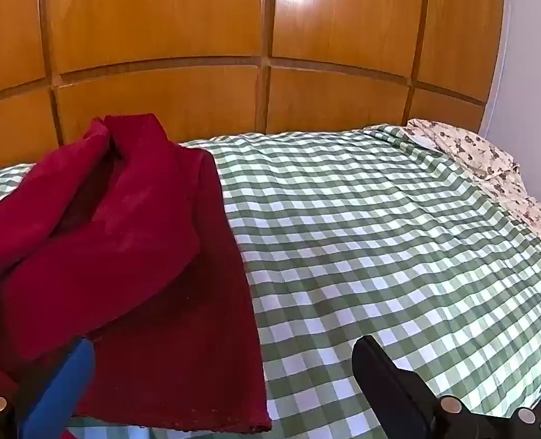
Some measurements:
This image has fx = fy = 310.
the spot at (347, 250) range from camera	13in
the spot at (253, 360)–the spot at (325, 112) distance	24in
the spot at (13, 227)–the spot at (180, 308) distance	6in
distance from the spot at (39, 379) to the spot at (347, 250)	12in
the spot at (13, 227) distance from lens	7in
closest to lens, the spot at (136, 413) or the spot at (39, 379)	the spot at (39, 379)
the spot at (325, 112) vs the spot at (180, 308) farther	the spot at (325, 112)
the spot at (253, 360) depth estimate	7in
